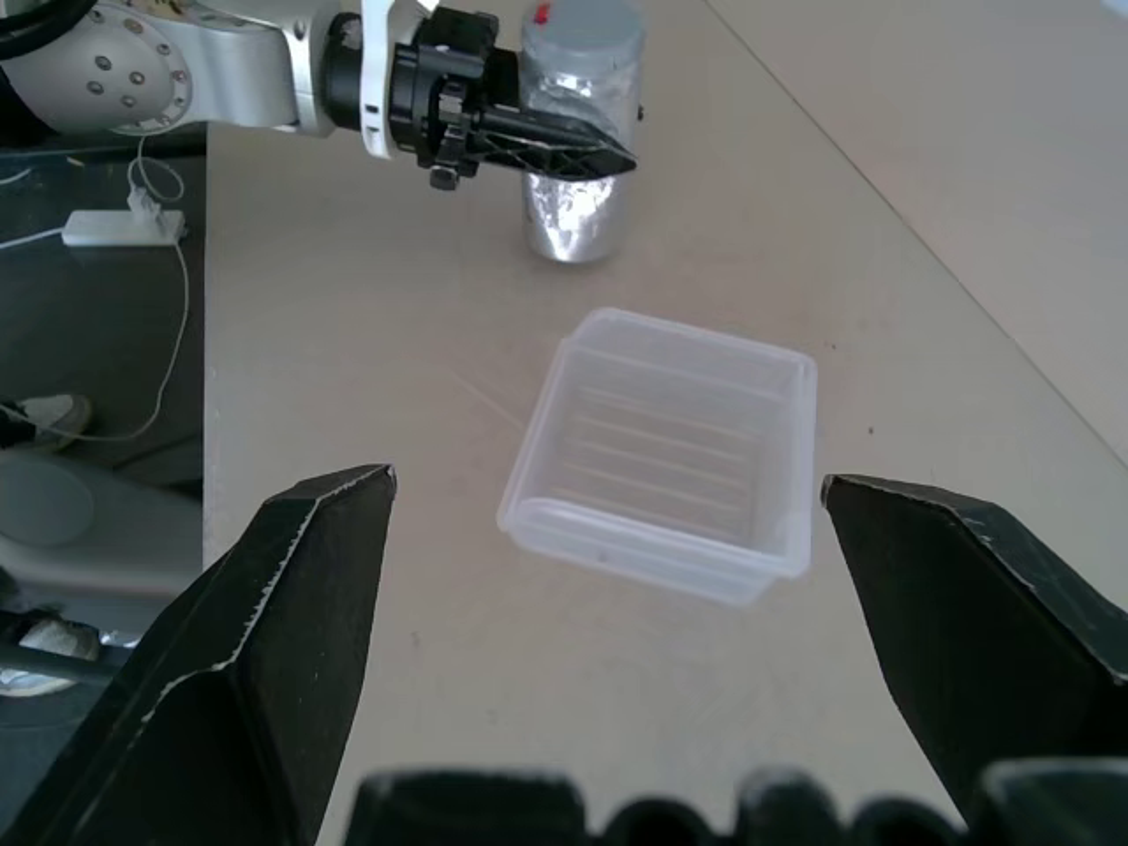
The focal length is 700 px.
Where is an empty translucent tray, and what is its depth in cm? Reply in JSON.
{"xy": [668, 450], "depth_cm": 30.2}
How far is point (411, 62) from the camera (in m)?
0.279
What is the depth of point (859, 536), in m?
0.094
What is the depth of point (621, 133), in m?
0.307
